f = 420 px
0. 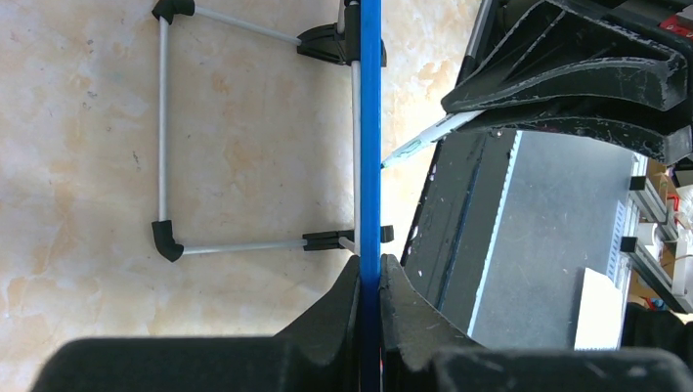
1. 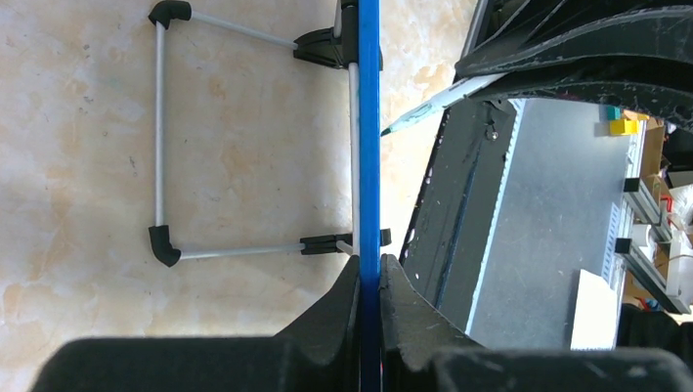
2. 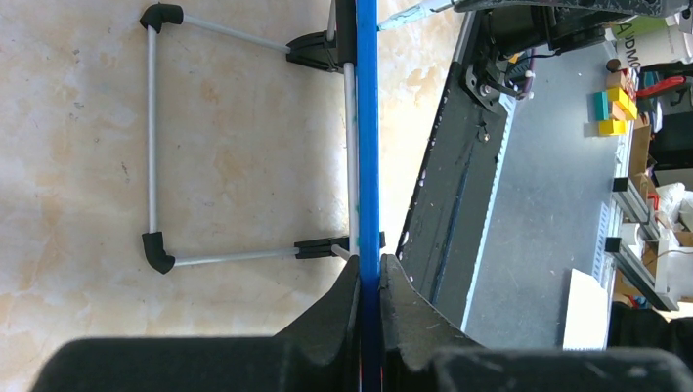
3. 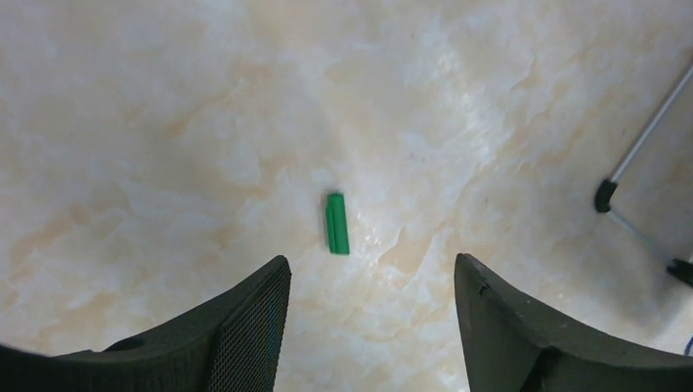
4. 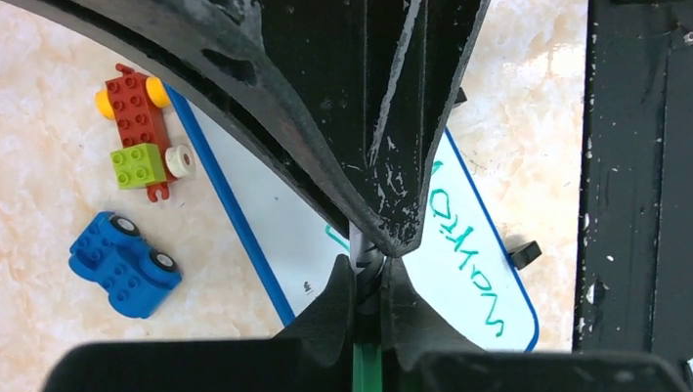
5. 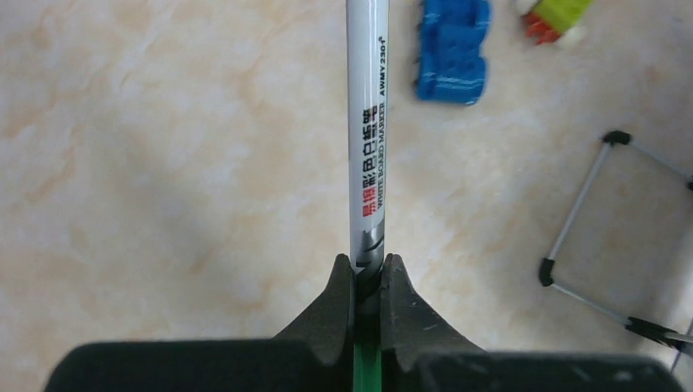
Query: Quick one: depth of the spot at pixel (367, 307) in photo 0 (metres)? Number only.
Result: 0.10
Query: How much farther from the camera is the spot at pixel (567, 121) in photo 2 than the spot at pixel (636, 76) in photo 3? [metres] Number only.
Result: 0.35
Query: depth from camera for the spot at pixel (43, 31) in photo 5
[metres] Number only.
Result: 0.36
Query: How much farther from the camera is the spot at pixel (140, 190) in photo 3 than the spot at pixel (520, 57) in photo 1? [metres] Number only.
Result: 0.05
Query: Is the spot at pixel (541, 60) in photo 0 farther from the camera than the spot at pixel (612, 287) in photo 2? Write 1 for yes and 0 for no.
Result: 0
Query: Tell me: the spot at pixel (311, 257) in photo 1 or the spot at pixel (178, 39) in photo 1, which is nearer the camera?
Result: spot at pixel (178, 39) in photo 1
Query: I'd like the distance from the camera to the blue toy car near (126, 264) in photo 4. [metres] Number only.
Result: 0.37
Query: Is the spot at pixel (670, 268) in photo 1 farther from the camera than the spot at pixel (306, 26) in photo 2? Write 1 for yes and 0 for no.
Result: 1
